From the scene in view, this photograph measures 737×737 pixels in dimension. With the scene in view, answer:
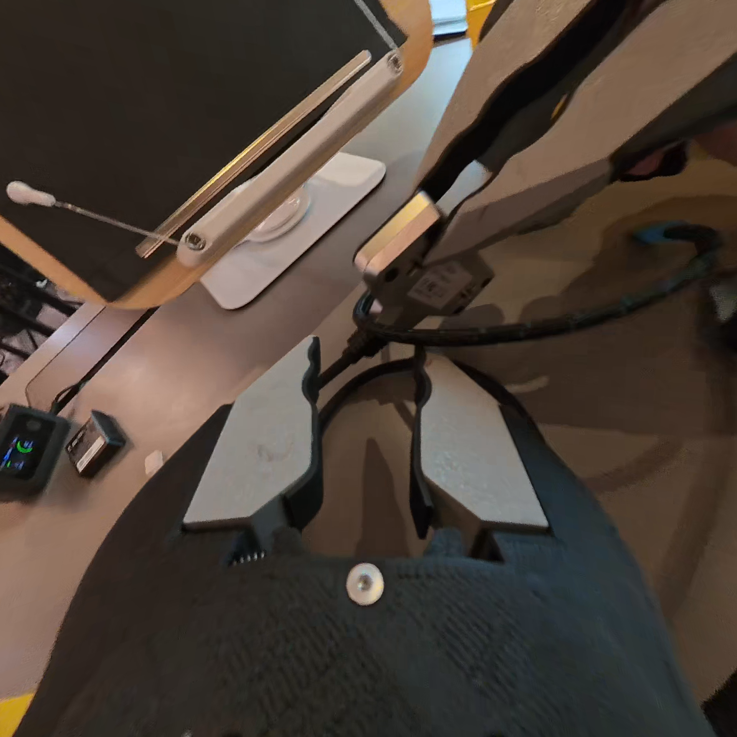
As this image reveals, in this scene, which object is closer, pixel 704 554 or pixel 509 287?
pixel 704 554

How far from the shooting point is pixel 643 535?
0.128 metres

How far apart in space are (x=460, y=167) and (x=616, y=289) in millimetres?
125

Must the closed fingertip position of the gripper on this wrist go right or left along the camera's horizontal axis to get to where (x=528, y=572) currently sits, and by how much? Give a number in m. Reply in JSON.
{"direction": "right", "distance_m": 0.029}

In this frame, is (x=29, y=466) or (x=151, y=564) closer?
(x=151, y=564)

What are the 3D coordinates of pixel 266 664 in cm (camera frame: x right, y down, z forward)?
(-1.4, 4.0, 4.2)

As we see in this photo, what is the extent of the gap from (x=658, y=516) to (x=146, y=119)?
338 millimetres

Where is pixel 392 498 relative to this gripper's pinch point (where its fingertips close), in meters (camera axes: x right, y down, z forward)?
(0.013, 0.086, 0.018)

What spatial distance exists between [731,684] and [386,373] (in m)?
0.183

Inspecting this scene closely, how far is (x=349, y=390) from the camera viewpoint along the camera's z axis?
8.35 inches

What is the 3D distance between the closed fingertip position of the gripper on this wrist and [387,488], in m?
0.085

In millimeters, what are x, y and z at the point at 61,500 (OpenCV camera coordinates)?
(-265, 114, 266)

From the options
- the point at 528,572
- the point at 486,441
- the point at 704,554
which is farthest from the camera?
the point at 704,554

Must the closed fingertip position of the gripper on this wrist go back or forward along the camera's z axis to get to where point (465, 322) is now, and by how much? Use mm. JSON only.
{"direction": "forward", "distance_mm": 54}

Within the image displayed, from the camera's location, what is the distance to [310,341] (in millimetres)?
125

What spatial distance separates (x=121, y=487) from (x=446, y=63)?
0.587 meters

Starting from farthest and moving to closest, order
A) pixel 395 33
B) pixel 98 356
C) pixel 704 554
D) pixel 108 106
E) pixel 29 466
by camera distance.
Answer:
pixel 98 356, pixel 29 466, pixel 395 33, pixel 108 106, pixel 704 554

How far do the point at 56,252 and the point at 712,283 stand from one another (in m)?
0.370

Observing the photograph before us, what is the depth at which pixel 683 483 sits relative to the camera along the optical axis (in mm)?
131

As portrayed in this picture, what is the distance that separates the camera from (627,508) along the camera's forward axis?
0.438 feet

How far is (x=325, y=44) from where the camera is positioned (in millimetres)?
216

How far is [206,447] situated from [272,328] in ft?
0.683

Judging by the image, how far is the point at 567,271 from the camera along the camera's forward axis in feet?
0.645

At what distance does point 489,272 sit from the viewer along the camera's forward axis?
0.160 meters

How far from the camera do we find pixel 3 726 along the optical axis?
136 mm

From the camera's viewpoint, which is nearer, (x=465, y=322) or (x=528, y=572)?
(x=528, y=572)

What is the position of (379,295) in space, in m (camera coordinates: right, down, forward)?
(0.005, -0.033, 0.140)
